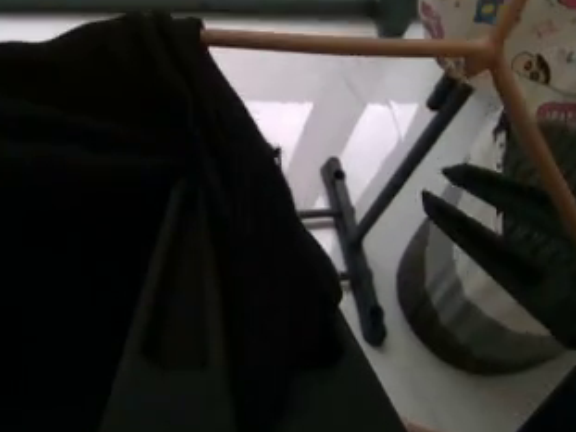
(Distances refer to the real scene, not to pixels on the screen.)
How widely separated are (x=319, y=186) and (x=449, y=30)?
632mm

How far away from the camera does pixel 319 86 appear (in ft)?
4.63

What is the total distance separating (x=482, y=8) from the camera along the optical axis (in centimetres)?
64.5

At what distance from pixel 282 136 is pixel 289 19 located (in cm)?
35.0

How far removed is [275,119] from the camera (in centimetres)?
134.0

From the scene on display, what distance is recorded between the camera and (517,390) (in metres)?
1.19

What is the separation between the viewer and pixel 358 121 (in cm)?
139.5

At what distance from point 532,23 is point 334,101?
0.78 m

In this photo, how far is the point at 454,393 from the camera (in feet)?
3.80

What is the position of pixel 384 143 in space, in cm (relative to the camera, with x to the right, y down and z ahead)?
(20.3, -16.0, 138.2)

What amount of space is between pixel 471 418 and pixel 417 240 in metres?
0.32

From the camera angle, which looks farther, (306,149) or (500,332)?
(306,149)

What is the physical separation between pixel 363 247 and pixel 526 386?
37.5 cm

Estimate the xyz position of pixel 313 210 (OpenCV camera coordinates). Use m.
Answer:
(0.046, -0.012, 1.244)

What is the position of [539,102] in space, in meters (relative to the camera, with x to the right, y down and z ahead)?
(0.257, -0.119, 0.687)

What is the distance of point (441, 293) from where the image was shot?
1.00 metres

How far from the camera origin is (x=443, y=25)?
67.9 centimetres

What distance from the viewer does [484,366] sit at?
3.616 feet

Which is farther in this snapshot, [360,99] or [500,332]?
[360,99]

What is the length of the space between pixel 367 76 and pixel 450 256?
2.087ft
